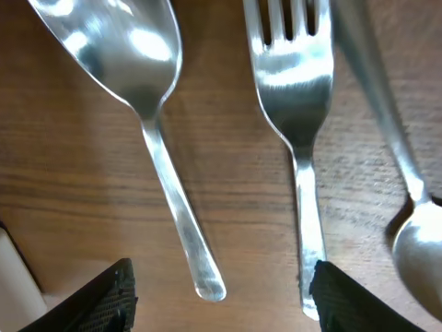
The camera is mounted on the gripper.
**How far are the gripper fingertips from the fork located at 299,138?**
5.7 centimeters

